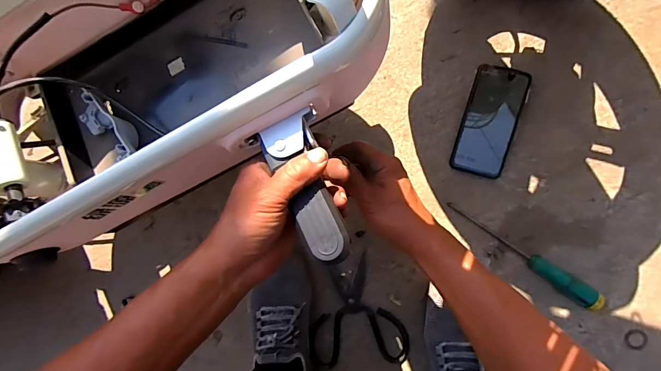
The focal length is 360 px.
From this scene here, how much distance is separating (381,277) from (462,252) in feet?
0.794

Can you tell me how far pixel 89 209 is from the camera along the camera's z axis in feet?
1.132

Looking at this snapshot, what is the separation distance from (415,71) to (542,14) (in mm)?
202

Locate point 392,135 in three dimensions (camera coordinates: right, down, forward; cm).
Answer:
(10.1, -8.2, 58.4)

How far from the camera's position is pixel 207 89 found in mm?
476

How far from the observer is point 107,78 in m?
0.509

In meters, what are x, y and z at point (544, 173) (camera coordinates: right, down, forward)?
(0.329, -0.018, 0.553)

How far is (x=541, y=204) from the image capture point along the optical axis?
55.8cm

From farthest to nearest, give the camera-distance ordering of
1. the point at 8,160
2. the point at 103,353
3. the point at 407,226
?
1. the point at 8,160
2. the point at 407,226
3. the point at 103,353

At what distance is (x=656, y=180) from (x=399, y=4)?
0.471 meters

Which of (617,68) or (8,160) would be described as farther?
(617,68)

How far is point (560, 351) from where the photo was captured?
0.302 meters

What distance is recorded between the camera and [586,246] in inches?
21.63

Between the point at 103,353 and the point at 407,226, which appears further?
the point at 407,226

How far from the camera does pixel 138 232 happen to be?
0.636 metres

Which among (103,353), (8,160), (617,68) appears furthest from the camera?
(617,68)

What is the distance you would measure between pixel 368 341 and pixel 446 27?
519 millimetres

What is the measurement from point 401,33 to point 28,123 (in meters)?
0.568

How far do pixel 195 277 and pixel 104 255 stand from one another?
481 mm

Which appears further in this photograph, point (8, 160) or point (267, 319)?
point (267, 319)

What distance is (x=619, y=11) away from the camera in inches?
20.81

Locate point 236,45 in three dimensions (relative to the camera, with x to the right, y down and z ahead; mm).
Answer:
(-123, -184, 471)

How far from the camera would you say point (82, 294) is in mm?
655
